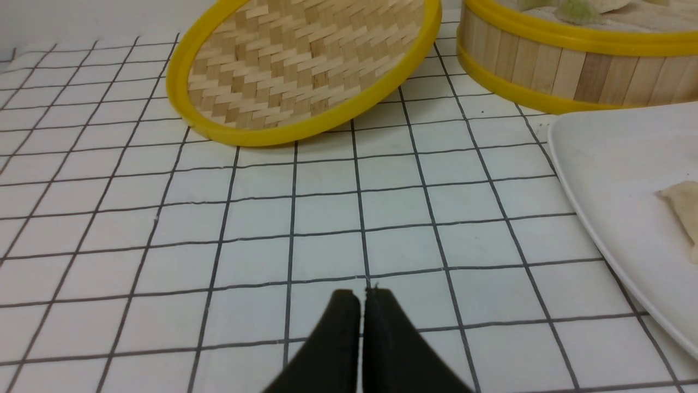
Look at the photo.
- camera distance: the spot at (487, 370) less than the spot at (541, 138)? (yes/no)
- Yes.
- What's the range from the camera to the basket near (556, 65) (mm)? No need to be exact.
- Approximately 383 millimetres.
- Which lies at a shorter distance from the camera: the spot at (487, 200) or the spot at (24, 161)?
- I'd say the spot at (487, 200).
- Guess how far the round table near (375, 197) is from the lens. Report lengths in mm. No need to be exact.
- I don't see any round table in this image.
